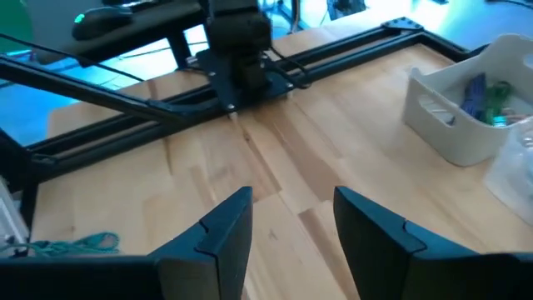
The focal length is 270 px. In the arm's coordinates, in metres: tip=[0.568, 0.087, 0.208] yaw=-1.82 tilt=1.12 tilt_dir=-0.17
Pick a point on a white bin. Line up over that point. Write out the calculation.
White bin: pixel (467, 142)
Where the gripper would land: below the image
Error right in the image ≈ 0.197 m
Error up in the image ≈ 0.165 m
Image right, in the arm's axes = (cos(yaw), sin(yaw)) = (cos(-1.82), sin(-1.82)) = (-0.247, -0.969)
Image up, in the arm's axes = (-sin(yaw), cos(yaw)) = (0.969, -0.247)
Move = error right × image right + error up × image up = 0.197 × (-0.247, -0.969) + 0.165 × (0.969, -0.247) = (0.111, -0.232) m
New position = tip + move = (0.568, 0.087) + (0.111, -0.232) = (0.679, -0.145) m
Length of the move = √(0.111² + (-0.232)²) = 0.257 m
Lined up already (within 0.02 m)? 0.257 ≥ 0.02, so no
